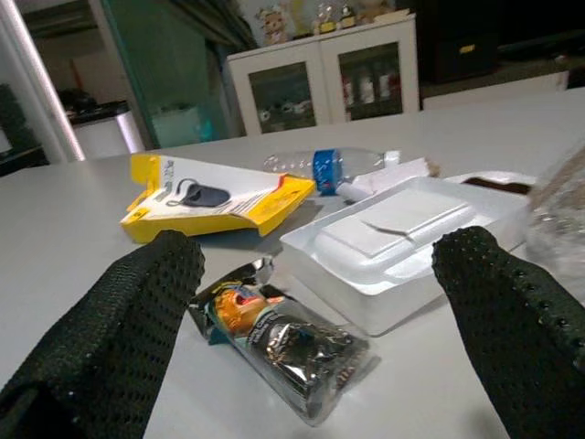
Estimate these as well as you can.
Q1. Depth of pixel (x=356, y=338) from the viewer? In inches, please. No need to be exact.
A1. about 8in

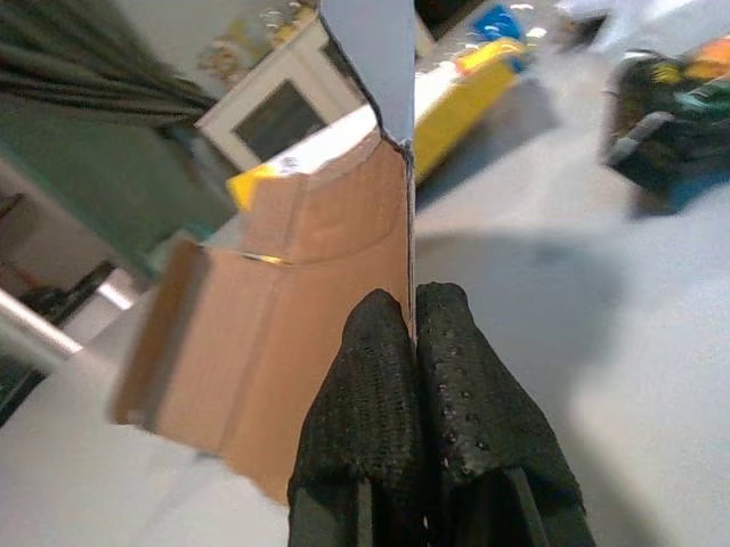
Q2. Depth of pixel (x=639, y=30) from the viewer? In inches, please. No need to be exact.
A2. about 7in

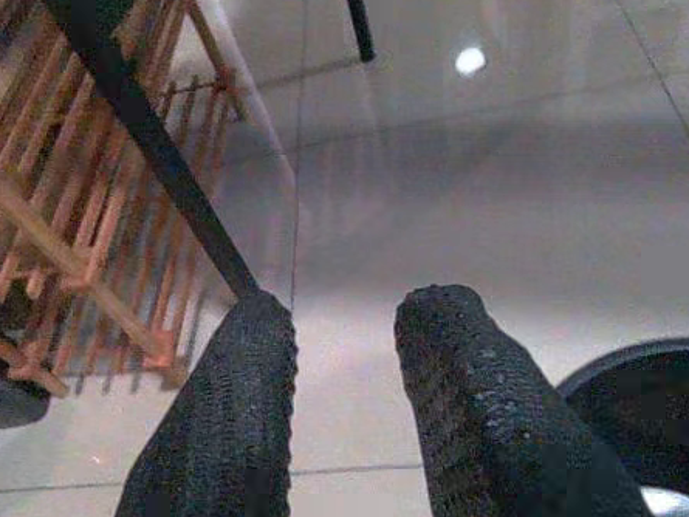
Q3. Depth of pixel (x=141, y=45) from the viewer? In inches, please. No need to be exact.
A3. about 33in

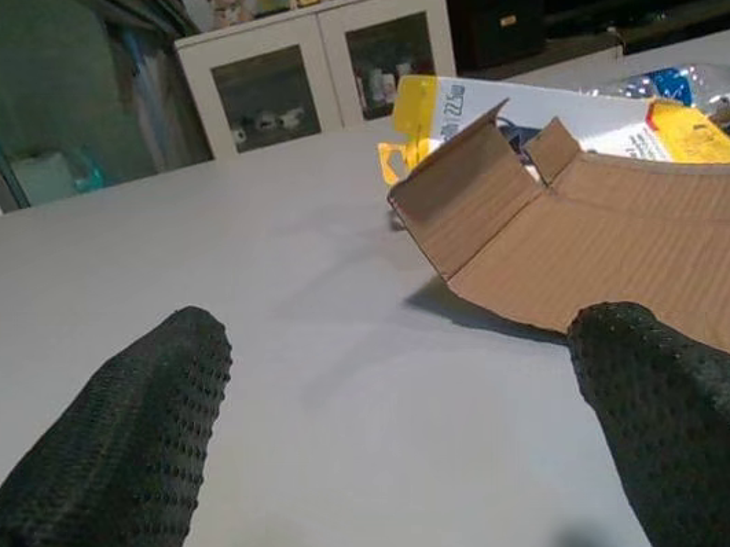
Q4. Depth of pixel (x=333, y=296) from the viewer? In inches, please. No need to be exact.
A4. about 12in

